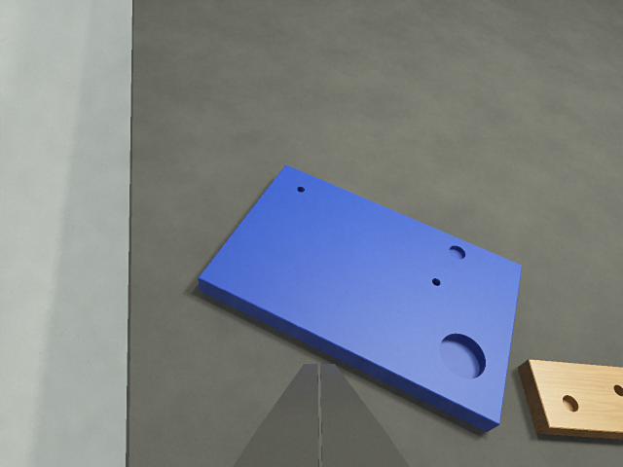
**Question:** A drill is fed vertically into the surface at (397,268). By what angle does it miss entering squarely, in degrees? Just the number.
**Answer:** 0

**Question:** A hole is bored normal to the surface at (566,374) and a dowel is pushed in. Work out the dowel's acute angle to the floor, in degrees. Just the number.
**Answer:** 90

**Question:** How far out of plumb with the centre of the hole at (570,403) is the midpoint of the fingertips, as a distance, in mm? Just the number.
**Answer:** 171

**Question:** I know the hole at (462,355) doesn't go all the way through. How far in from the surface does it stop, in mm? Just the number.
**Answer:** 9

